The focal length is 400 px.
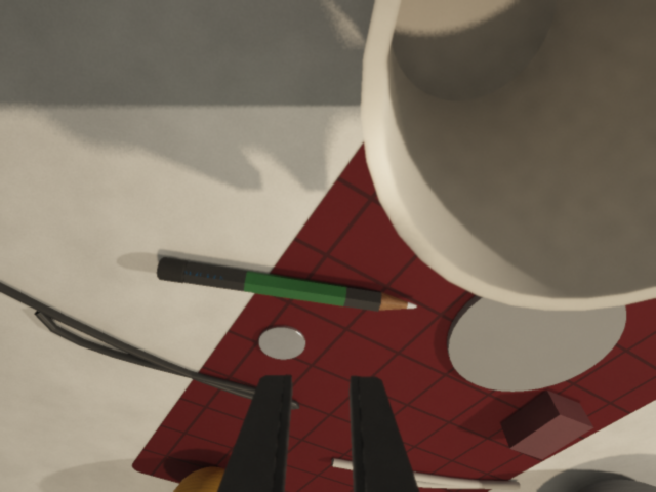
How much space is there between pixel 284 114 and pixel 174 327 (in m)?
0.131

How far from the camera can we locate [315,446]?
28.2 centimetres

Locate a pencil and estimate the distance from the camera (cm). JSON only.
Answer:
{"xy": [276, 285], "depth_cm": 18.7}

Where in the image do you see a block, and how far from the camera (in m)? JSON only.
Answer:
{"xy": [545, 425], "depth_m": 0.240}

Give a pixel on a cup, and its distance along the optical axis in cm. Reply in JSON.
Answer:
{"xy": [519, 145], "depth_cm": 11.8}

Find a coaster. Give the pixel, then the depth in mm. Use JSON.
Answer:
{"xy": [529, 343], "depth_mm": 217}

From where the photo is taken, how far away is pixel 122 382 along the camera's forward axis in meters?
0.242

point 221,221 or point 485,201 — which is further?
point 221,221

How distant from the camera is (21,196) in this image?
17.1 centimetres

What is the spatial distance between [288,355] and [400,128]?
165mm

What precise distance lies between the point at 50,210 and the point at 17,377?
0.130 m

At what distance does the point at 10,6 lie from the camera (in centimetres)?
13.1

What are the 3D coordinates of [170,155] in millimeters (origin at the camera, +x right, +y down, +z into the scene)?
(-62, -36, 160)

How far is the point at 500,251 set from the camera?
8.5 cm

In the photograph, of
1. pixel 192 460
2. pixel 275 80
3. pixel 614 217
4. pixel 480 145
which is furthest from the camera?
pixel 192 460

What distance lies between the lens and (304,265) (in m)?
0.192

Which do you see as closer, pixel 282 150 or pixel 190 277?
pixel 282 150

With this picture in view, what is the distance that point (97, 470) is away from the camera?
302 mm

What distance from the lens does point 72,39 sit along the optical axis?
13.7 cm

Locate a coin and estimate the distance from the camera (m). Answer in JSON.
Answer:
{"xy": [282, 341], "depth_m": 0.219}

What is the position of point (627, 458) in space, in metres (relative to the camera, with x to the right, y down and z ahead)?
(0.218, 0.154, 0.293)

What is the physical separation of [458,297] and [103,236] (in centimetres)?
17.1
